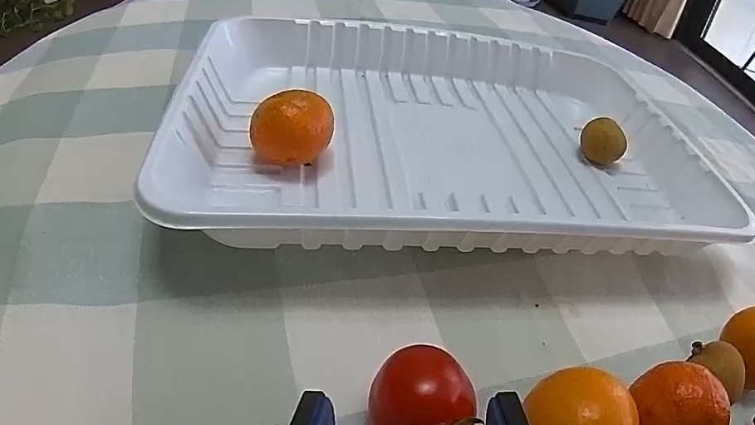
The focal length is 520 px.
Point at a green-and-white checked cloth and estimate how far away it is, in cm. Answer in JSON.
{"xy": [35, 277], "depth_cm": 17.1}
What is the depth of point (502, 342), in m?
0.195
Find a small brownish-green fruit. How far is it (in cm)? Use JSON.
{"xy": [604, 142], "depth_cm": 27.9}
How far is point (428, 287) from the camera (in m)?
0.207
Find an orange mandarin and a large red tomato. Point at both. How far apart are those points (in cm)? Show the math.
Orange mandarin: at (291, 128), depth: about 21.9 cm
Large red tomato: at (422, 398), depth: about 14.4 cm
Difference in the image plane: about 11.5 cm
Depth difference = 21.9 - 14.4 = 7.5 cm
Straight-line distance = sqrt(difference in the image plane^2 + depth difference^2) = sqrt(11.5^2 + 7.5^2) = 13.7 cm
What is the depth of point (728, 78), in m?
2.181
